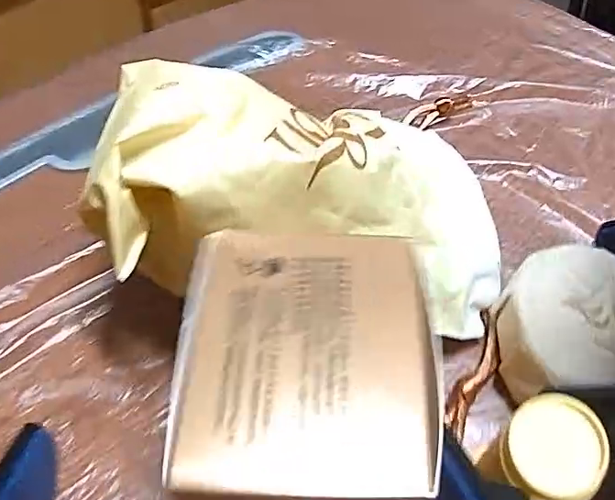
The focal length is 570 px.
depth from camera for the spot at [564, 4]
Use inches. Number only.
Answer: 98.8
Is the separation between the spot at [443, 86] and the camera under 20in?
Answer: Yes.
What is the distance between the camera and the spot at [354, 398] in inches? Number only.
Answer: 3.8
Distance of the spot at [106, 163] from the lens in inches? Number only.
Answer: 4.9
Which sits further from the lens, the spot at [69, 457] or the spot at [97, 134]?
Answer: spot at [97, 134]
